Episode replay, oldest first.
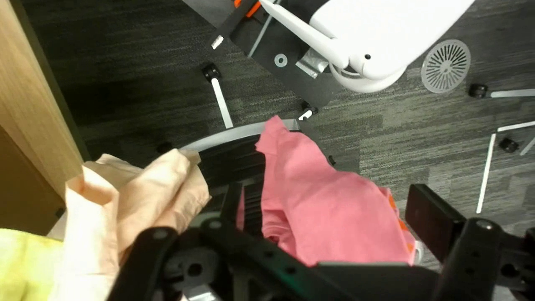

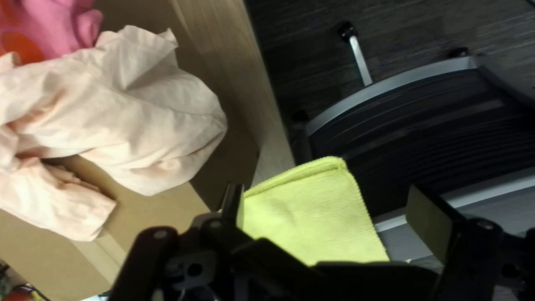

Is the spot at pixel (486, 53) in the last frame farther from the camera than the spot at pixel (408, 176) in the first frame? no
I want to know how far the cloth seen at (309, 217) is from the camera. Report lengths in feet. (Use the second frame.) 1ft
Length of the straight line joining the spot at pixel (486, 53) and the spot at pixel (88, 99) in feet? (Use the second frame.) 4ft
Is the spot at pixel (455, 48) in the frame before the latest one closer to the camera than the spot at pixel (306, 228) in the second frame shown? no
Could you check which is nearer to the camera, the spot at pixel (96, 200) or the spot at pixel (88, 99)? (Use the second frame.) the spot at pixel (88, 99)
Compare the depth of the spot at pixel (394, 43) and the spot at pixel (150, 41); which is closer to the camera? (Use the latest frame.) the spot at pixel (150, 41)
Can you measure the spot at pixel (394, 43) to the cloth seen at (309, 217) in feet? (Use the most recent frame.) 4ft
